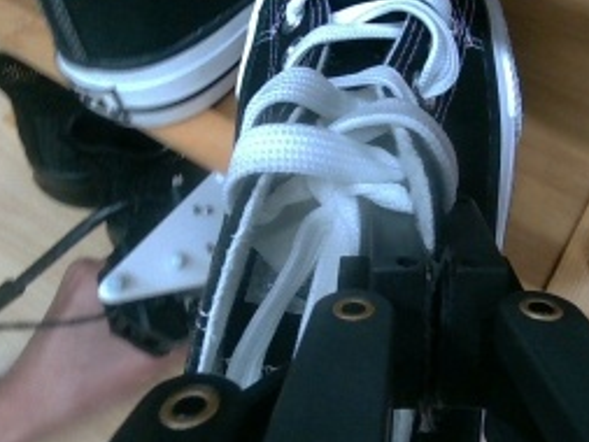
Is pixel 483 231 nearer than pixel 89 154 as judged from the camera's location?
Yes

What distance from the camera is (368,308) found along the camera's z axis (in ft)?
0.238

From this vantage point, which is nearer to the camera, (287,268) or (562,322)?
(562,322)

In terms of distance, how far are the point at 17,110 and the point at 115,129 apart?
0.313 ft

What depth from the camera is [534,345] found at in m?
0.062

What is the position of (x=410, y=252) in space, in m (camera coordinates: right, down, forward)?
(0.019, 0.005, 0.083)

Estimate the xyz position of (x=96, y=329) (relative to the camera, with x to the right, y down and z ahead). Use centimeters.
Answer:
(-11.1, 6.1, 30.8)

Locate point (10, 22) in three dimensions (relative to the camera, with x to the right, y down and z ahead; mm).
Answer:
(-134, -96, 259)

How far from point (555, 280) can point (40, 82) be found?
318 mm

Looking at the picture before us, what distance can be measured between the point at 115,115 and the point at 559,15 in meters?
0.205

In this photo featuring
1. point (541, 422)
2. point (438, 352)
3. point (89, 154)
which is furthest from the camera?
point (89, 154)

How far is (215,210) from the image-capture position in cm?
26.4

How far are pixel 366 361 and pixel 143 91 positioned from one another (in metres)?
0.164

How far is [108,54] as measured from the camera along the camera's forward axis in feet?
0.612

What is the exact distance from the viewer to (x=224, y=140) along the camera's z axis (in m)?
0.209

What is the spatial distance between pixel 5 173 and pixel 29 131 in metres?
0.118

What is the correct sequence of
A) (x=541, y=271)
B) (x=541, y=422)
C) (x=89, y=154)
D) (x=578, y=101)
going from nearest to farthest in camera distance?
(x=541, y=422), (x=541, y=271), (x=578, y=101), (x=89, y=154)

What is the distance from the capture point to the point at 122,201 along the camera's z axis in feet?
0.890

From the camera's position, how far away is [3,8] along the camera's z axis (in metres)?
0.265

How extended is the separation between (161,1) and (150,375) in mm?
224

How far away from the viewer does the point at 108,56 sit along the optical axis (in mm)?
188

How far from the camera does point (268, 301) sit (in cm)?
11.5

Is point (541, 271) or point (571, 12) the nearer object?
point (541, 271)
